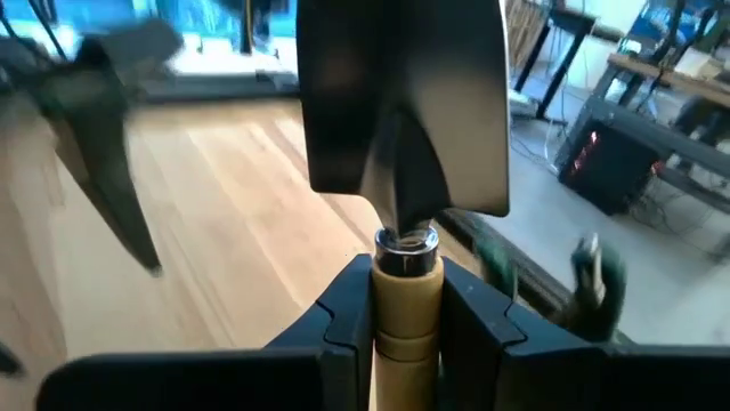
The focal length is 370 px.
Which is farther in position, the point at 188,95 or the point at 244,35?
the point at 244,35

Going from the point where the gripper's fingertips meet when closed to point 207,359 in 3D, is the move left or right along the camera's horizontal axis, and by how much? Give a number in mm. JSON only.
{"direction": "left", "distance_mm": 26}

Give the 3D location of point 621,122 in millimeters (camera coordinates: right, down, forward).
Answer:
(1559, -515, 2297)

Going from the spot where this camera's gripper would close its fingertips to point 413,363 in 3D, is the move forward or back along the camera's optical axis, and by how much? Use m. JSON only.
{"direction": "back", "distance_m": 0.022}

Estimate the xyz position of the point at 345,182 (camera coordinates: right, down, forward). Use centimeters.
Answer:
(-0.6, -0.5, 8.1)

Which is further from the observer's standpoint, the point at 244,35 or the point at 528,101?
the point at 528,101

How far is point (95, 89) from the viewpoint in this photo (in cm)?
15.1

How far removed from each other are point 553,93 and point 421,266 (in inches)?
140.07

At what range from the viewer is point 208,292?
26.7 centimetres

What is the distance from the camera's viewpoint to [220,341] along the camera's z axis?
24.0 cm

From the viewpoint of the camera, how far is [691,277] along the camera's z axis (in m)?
2.021

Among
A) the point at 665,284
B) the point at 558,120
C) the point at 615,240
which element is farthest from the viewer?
the point at 558,120

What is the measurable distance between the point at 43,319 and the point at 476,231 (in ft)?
1.150

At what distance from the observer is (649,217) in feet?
8.097

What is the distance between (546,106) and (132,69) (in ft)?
11.618

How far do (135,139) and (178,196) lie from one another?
4.31 inches

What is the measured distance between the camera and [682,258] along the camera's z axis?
2163 millimetres

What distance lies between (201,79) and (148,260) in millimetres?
430

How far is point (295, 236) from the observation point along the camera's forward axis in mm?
334

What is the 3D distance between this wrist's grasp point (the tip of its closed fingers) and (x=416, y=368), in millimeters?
30

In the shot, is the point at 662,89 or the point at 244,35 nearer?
the point at 244,35

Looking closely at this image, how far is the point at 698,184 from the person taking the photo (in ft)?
7.921

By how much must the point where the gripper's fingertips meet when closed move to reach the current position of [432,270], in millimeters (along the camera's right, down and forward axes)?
(3, -4, -24)

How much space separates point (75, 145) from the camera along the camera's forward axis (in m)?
0.146

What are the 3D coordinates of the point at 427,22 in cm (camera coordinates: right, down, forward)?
(1.0, -3.3, 6.7)

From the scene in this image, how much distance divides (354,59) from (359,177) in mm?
24

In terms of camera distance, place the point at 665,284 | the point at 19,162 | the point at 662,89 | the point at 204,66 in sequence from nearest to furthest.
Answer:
1. the point at 19,162
2. the point at 204,66
3. the point at 665,284
4. the point at 662,89
